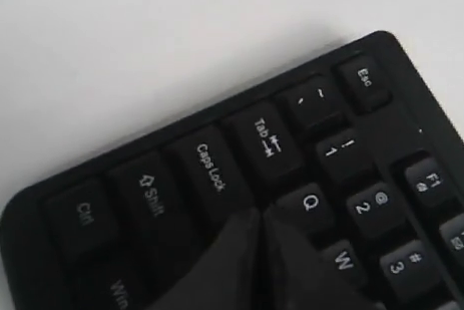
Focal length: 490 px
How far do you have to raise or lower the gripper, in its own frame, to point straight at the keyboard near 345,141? 0.017 meters up.
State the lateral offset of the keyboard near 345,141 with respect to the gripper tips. 0.027 meters right.
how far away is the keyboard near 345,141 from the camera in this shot Approximately 0.153 meters.
